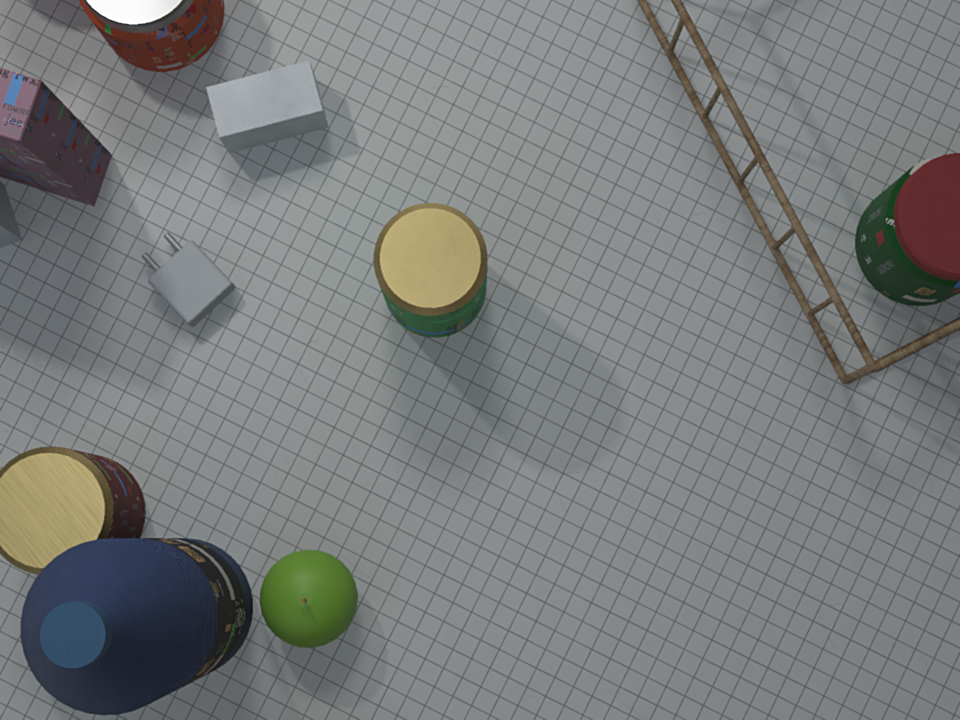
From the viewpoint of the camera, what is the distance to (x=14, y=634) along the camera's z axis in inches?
44.10

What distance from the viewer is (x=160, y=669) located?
2.866 ft

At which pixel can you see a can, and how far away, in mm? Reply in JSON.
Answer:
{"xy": [432, 269], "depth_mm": 1021}

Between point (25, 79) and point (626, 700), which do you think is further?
point (626, 700)

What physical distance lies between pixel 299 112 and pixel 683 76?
0.820 ft

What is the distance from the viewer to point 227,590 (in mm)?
1021

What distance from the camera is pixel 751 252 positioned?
3.759ft

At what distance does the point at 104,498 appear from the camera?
1020mm

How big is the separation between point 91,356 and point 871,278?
1.641 feet

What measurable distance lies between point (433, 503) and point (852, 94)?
0.380 m

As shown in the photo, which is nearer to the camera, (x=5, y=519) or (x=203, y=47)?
(x=5, y=519)

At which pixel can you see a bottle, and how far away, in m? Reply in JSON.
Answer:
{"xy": [133, 620], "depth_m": 0.849}

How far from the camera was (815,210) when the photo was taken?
1148 mm

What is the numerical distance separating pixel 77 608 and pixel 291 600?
266 mm

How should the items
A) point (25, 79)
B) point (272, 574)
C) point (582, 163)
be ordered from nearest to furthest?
1. point (25, 79)
2. point (272, 574)
3. point (582, 163)

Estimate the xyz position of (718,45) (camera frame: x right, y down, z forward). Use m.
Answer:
(0.156, -0.205, 1.159)

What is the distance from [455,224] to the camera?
1023 millimetres

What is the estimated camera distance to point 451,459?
1132 millimetres

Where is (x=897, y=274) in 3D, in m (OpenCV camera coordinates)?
(0.253, -0.052, 1.076)
